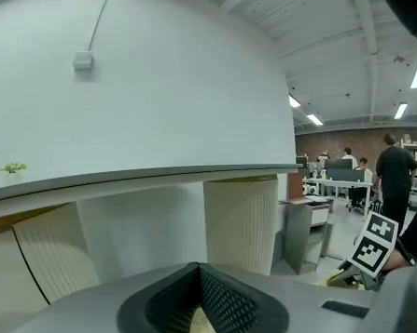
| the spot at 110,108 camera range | 55.6 centimeters |
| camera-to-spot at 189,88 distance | 79.5 centimeters |
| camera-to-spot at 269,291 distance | 5.4 centimeters |
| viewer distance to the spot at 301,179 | 153.0 centimeters |
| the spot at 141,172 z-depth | 15.1 centimeters |
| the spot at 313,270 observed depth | 100.7 centimeters |
